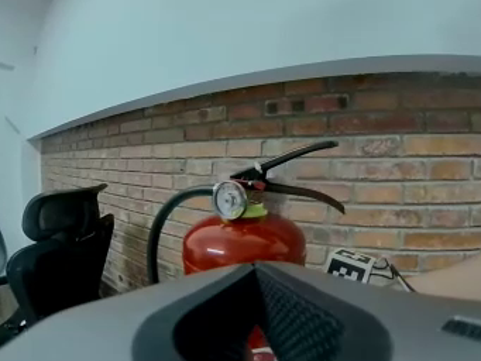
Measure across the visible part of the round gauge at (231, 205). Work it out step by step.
Physical span ≈ 3.9 cm
Opposite edges: (223, 181), (236, 219)
Span in the image = √((236 - 223)² + (219 - 181)²) = 40 px
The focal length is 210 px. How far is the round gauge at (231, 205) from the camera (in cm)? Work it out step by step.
Depth = focal length · physical span / span in the image = 210 · 3.9 / 40 = 20.5 cm
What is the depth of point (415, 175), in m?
0.448
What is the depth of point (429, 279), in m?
0.412
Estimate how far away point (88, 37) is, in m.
0.858
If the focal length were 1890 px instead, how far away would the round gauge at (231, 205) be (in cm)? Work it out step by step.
Depth = focal length · physical span / span in the image = 1890 · 3.9 / 40 = 184.3 cm
